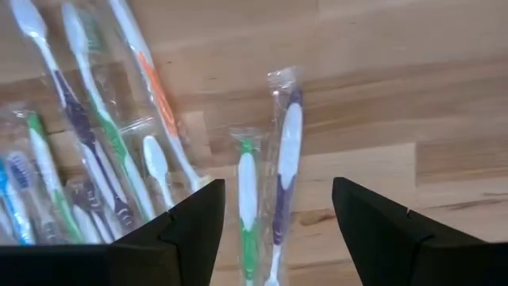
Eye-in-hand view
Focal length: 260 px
What is the current distance between the fingertips and the green toothbrush at (37,136)? Reply in plain English.

It's 0.211 m.

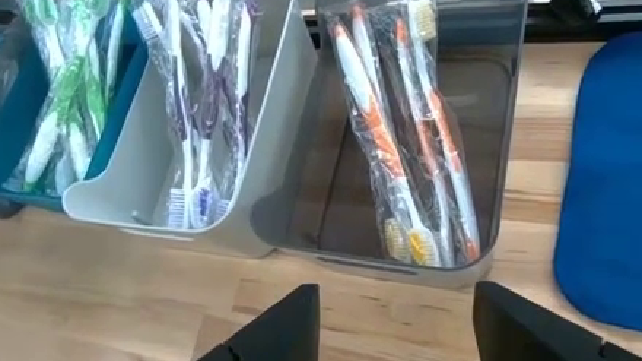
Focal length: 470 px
What is the current distance between the fingertips and the toothbrush at (423,247)? Reply in plain English.

It's 0.177 m.

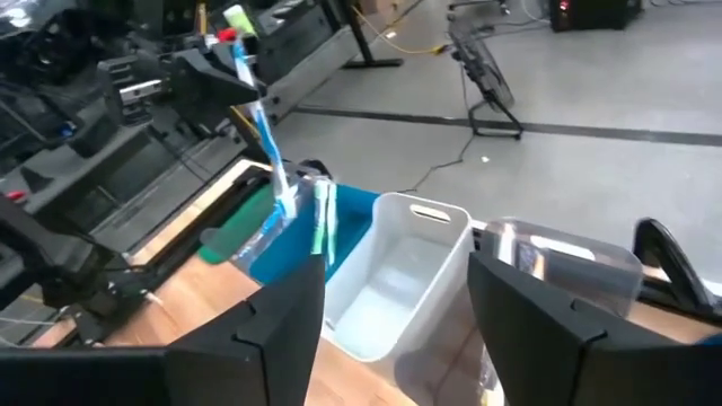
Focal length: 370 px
What is the current distance between the fingertips and the white bin at (395,283)? Reply in plain English.

It's 0.376 m.

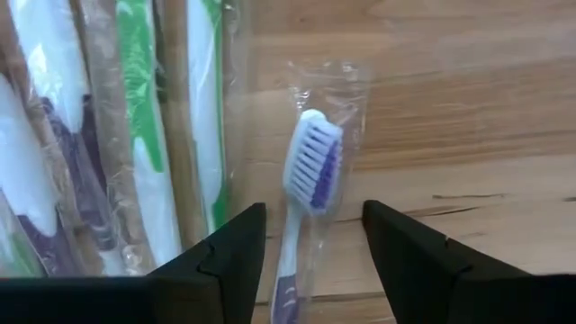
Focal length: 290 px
What is the current distance between the fingertips and the green-and-white toothbrush at (204,121)? Reply in plain English.

It's 0.053 m.

